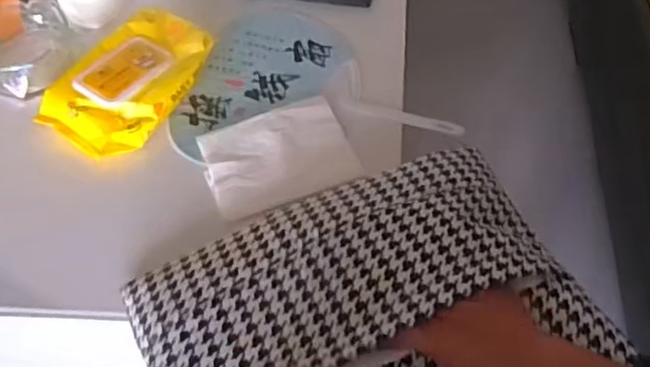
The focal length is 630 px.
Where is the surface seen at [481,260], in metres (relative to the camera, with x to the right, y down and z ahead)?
(0.124, 0.061, 0.495)

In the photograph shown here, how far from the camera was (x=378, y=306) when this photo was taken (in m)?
0.481

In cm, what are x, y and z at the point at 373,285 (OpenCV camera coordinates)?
(3.8, 7.9, 49.2)

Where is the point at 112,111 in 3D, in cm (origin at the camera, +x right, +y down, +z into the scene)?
(-21.4, -7.3, 65.7)

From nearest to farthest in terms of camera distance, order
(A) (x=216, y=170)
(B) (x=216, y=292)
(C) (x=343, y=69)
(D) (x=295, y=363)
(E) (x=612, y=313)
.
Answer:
(D) (x=295, y=363)
(B) (x=216, y=292)
(A) (x=216, y=170)
(C) (x=343, y=69)
(E) (x=612, y=313)

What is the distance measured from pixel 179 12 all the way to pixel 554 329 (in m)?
0.554

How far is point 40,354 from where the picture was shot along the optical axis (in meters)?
1.072

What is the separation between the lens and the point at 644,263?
85.1 centimetres

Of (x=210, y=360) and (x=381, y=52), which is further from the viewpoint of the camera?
(x=381, y=52)

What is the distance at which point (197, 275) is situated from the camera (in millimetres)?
546

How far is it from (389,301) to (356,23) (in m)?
0.375

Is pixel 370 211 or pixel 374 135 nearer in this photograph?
pixel 370 211

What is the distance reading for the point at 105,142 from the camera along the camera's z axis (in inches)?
25.58

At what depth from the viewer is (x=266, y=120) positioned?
665 millimetres

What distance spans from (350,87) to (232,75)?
0.435ft

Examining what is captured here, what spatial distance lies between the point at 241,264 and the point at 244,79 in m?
0.249

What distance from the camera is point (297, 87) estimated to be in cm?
69.7

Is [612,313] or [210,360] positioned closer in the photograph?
[210,360]

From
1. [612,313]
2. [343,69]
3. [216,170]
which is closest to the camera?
[216,170]

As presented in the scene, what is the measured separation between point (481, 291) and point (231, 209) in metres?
0.262

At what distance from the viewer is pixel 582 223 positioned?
126.6 centimetres

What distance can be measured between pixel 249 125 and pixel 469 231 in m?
0.265

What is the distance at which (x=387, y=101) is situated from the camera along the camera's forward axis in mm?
676
